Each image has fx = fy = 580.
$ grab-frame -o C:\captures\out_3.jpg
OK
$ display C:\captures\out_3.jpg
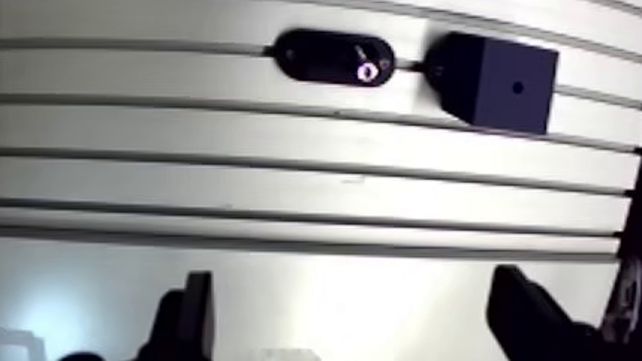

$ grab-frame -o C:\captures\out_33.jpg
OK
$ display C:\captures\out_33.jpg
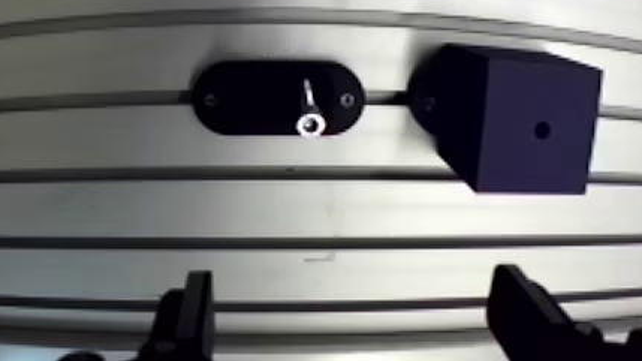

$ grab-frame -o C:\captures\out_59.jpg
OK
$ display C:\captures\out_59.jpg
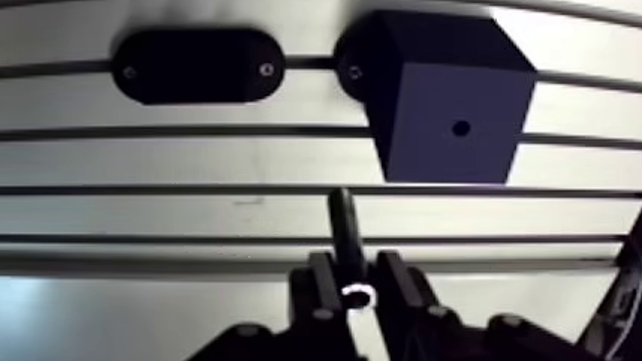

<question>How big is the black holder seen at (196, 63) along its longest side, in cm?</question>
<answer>10.7</answer>
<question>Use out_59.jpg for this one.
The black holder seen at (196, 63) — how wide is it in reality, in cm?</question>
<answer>4.7</answer>
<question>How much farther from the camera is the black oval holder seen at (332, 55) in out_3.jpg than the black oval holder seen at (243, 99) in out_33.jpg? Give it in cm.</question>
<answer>13.3</answer>
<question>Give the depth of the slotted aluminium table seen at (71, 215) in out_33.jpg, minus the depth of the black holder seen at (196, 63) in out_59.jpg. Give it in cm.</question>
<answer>5.8</answer>
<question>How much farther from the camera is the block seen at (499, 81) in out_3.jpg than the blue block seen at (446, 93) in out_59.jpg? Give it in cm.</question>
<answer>15.5</answer>
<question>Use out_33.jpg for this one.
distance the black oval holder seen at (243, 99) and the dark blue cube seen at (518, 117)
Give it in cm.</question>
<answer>15.8</answer>
